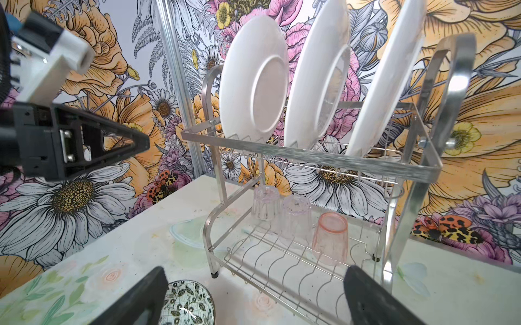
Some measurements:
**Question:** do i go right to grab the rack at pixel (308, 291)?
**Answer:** Yes

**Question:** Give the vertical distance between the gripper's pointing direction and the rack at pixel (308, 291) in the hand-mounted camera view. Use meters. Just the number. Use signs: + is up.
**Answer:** -0.300

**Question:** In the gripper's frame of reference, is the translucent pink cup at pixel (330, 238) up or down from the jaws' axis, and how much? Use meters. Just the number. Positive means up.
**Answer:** -0.180

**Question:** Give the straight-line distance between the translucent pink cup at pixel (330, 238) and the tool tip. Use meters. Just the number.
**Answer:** 0.306

